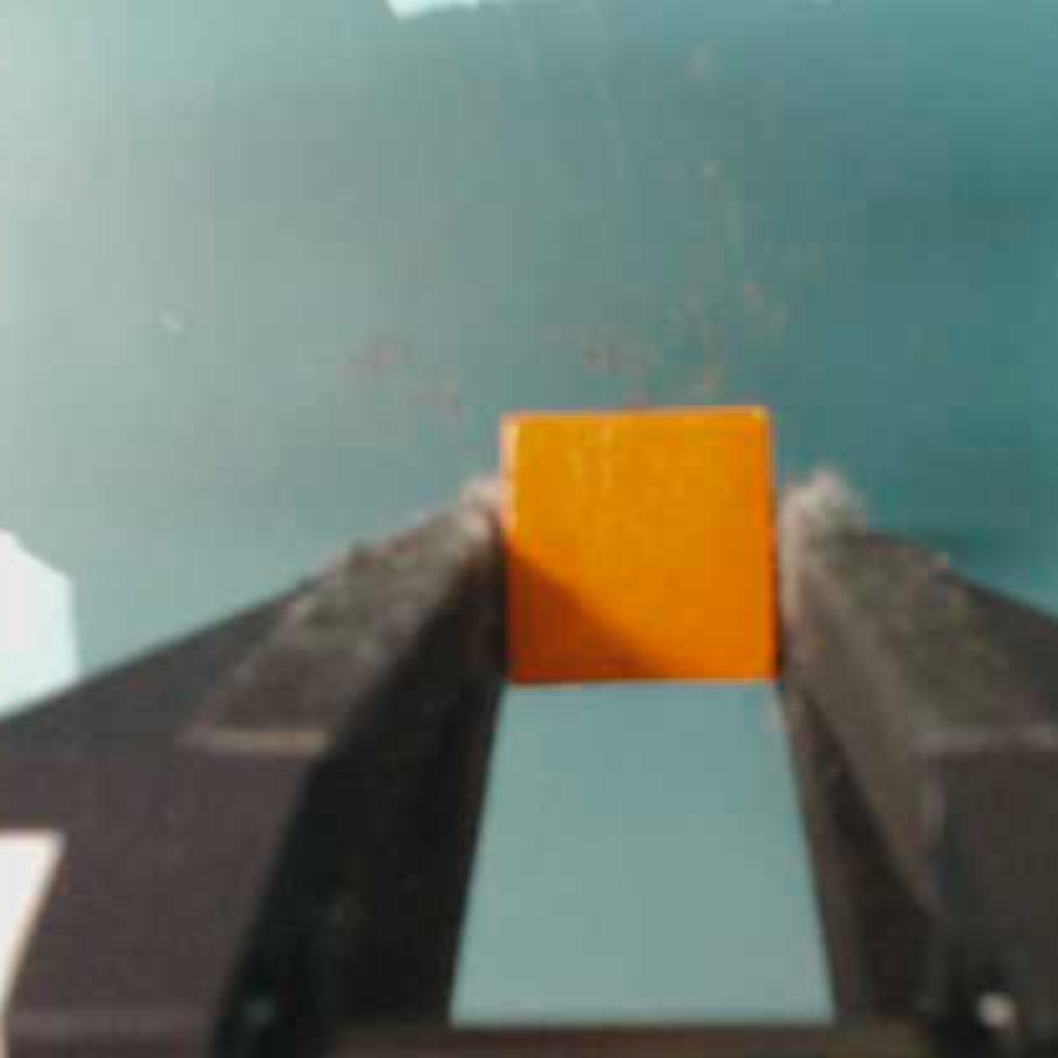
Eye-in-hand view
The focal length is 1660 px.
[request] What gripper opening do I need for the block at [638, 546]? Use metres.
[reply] Approximately 0.024 metres.
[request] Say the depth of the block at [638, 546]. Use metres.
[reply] Approximately 0.145 metres.
